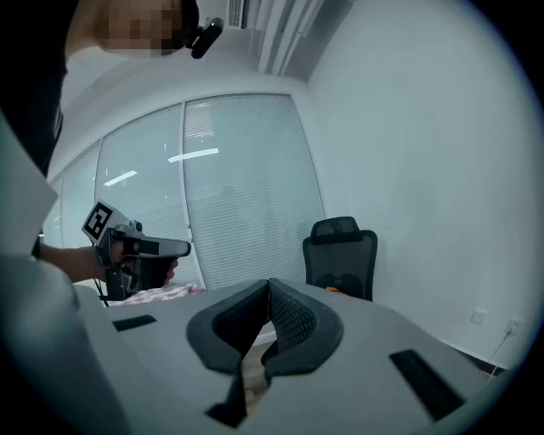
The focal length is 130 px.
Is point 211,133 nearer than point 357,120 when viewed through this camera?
No

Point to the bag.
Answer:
[335, 290]

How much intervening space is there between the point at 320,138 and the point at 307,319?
4.697 ft

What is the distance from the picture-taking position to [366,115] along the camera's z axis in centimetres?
65.4

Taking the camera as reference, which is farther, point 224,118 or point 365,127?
point 224,118

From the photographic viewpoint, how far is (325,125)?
1.047 meters

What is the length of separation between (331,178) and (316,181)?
14.7cm

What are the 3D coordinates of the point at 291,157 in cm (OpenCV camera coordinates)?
(18.2, -51.4, 108.8)

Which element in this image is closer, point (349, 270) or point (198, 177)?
point (349, 270)

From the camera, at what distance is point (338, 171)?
1013 mm

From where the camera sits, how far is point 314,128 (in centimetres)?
113.5

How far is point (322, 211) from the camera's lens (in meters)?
1.123

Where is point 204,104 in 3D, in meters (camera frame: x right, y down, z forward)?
(-0.652, -1.067, 0.933)

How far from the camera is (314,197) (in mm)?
1114

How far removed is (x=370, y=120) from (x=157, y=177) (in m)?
1.668

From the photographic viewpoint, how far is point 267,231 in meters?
1.002

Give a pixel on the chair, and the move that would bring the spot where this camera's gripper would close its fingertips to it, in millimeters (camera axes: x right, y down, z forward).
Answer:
(340, 246), offset (484, 170, 710)

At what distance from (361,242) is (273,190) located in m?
0.752

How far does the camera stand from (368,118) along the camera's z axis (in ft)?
2.125
